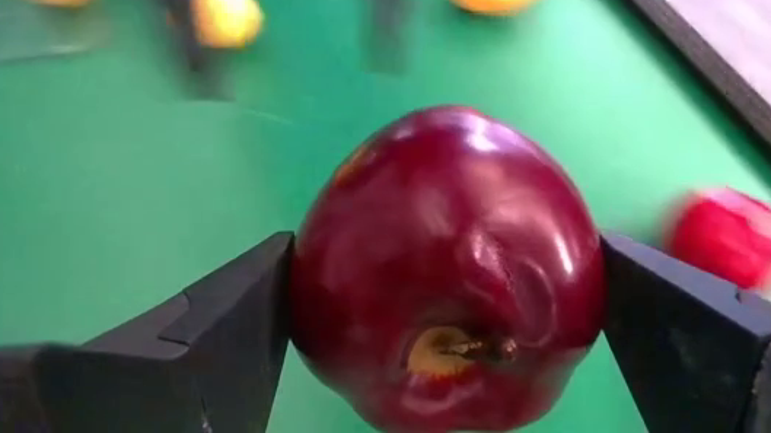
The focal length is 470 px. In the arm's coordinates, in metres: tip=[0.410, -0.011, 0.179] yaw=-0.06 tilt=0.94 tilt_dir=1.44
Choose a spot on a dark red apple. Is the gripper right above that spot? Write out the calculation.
Dark red apple: at (446, 266)
Where the gripper would land: (455, 250)
Offset right in the picture: about -0.006 m
Offset up in the picture: about -0.013 m
Picture right, in the arm's axes = (cos(yaw), sin(yaw)) = (cos(-0.06), sin(-0.06)) = (0.998, -0.060)
Picture up, in the arm's axes = (-sin(yaw), cos(yaw)) = (0.060, 0.998)
Move = offset right * picture right + offset up * picture up = -0.006 * (0.998, -0.060) + (-0.013) * (0.060, 0.998) = (-0.007, -0.013) m
Goal = tip + move = (0.410, -0.011) + (-0.007, -0.013) = (0.403, -0.024) m
Distance to move = sqrt((-0.007)^2 + (-0.013)^2) = 0.015 m
Lined up (within 0.02 m)? 0.015 < 0.02, so yes
